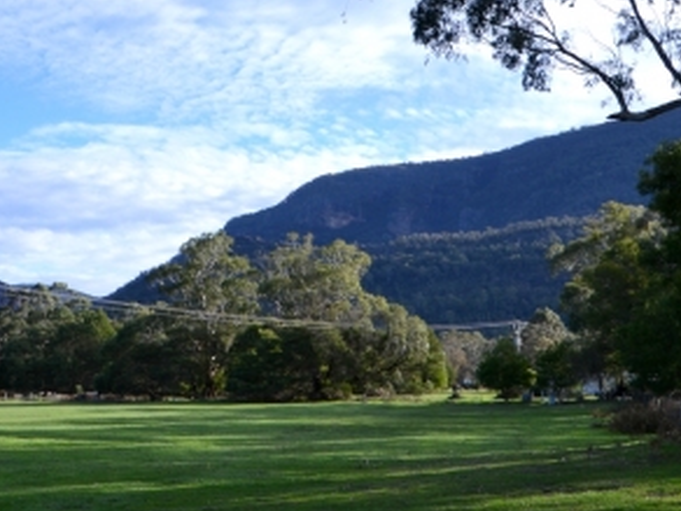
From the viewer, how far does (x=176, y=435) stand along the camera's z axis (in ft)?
110

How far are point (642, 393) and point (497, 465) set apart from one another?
3147cm

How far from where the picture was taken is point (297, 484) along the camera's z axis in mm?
18134

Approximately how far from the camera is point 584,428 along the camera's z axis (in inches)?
1448

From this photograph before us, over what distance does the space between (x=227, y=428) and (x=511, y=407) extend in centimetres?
2992

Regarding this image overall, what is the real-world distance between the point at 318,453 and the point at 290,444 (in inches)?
154

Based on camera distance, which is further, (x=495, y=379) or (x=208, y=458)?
(x=495, y=379)

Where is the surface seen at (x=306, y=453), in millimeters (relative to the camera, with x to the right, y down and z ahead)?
(-771, 4427, 25397)

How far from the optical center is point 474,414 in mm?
53449

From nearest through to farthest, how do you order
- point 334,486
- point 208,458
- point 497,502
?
point 497,502 < point 334,486 < point 208,458

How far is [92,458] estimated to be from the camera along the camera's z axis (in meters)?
24.0

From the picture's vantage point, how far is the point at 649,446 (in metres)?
23.5

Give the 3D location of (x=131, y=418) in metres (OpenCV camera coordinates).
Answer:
(-8.85, 6.92, 47.59)

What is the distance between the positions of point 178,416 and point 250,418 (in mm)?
4367

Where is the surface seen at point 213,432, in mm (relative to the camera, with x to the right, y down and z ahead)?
(-3972, 5523, 35192)

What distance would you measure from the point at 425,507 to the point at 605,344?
4874 cm

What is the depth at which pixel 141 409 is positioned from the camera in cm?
6316

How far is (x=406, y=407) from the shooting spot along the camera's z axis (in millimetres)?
67270

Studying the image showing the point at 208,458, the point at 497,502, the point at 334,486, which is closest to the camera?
the point at 497,502

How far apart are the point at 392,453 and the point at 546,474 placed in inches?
277

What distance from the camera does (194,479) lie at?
63.0 feet

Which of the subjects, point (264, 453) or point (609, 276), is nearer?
point (264, 453)

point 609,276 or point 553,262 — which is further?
point 553,262
